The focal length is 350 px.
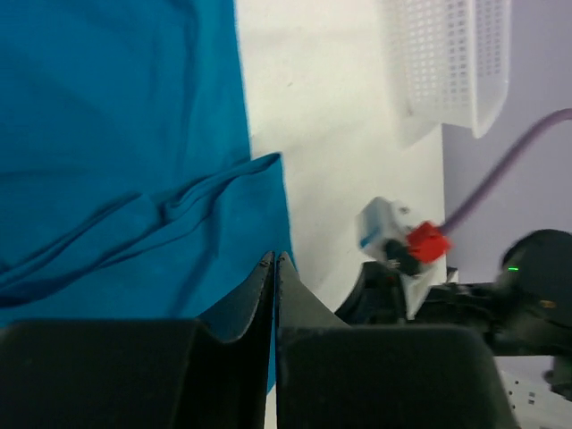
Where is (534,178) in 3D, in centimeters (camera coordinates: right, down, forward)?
(47.4, -7.7, 67.5)

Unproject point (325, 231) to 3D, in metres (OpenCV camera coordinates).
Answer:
(0.038, 0.015, 0.394)

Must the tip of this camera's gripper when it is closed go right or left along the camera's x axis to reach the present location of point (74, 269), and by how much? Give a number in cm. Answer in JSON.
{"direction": "left", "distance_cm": 11.1}

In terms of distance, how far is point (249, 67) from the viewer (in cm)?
28.7

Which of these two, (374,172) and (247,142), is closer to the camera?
(247,142)

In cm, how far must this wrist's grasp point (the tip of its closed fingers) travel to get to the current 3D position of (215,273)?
13.0

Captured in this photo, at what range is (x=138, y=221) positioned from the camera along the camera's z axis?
218 millimetres

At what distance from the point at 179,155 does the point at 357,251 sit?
11.17 inches

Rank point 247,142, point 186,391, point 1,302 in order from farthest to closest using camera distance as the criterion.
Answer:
point 247,142, point 1,302, point 186,391

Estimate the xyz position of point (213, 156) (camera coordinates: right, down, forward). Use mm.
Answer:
(-59, -45, 262)

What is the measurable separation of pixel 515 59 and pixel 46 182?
0.740 meters

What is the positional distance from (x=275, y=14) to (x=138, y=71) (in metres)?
0.152

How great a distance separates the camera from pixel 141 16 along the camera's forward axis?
0.696ft

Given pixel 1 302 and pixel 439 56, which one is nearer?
pixel 1 302

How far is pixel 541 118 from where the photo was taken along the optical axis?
0.632m

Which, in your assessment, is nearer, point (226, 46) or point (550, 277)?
point (550, 277)

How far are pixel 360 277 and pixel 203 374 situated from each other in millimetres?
253

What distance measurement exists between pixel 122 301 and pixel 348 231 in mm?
282

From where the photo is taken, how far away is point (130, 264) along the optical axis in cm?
21.5

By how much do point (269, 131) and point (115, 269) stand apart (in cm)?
17.2

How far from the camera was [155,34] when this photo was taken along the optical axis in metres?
0.220

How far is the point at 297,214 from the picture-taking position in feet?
1.151

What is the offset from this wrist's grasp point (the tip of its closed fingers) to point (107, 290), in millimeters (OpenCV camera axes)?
(-101, 19, 57)

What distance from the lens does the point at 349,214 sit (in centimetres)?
43.1

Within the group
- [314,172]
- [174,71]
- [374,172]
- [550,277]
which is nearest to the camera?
[550,277]

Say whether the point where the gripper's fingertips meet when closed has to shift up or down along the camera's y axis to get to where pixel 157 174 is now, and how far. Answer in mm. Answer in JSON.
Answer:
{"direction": "up", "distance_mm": 52}

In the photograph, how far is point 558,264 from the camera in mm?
200
